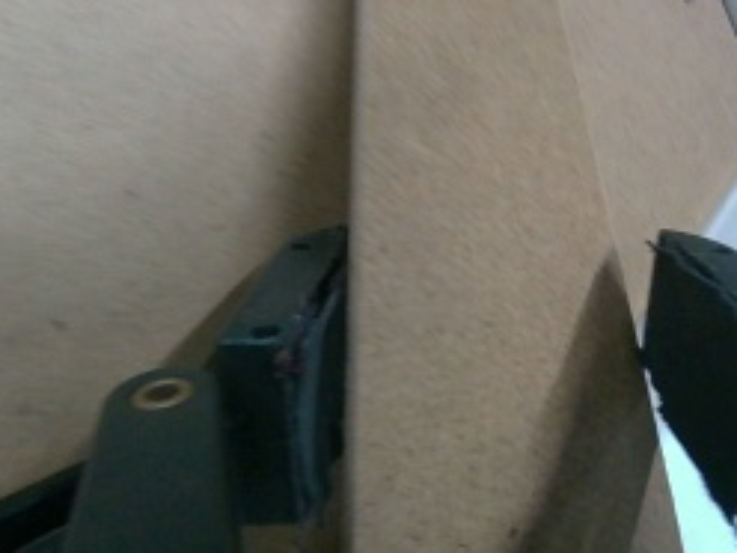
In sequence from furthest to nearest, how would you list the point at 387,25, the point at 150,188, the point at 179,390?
the point at 150,188, the point at 387,25, the point at 179,390

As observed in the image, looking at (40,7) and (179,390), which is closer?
(179,390)

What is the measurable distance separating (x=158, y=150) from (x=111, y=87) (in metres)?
0.013

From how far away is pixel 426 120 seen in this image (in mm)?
90

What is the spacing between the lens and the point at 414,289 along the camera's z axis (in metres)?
0.083

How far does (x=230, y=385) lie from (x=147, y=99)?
0.068 metres

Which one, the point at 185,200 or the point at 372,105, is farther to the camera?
the point at 185,200

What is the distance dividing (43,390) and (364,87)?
0.237 ft

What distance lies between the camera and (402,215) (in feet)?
0.280

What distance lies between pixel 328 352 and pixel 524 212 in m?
0.034

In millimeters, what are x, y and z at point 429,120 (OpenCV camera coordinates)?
(9, -22, 90)

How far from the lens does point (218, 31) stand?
0.125m

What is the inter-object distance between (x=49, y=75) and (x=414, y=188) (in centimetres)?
6.8

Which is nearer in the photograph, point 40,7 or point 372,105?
point 372,105

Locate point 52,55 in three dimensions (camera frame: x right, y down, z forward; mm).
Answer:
(-52, -37, 112)

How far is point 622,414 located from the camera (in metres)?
0.086

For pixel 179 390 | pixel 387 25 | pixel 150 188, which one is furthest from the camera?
pixel 150 188

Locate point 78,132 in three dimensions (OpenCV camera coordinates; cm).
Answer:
(-4.8, -2.4, 11.4)

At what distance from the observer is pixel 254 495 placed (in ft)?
0.248

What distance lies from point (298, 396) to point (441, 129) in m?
0.042

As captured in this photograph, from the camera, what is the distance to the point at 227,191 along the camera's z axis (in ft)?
0.353

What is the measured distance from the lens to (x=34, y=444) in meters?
0.112

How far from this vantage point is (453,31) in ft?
0.311
